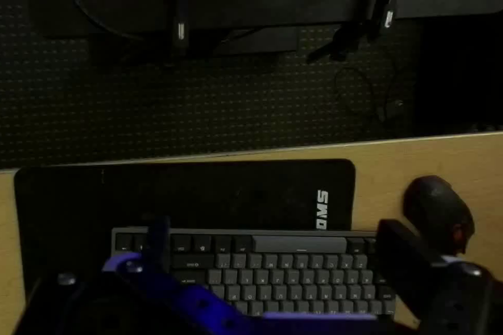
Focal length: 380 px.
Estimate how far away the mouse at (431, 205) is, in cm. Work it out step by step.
Physical size ≈ 10.2 cm
Endpoints: (411, 181), (466, 247)
Size in pixels = √((466 − 411)² + (247 − 181)²) = 86 px
Distance = focal length × physical size / size in pixels = 380 × 10.2 / 86 = 45.1 cm
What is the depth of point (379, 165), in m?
0.476
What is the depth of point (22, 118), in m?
1.094
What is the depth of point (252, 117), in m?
1.170
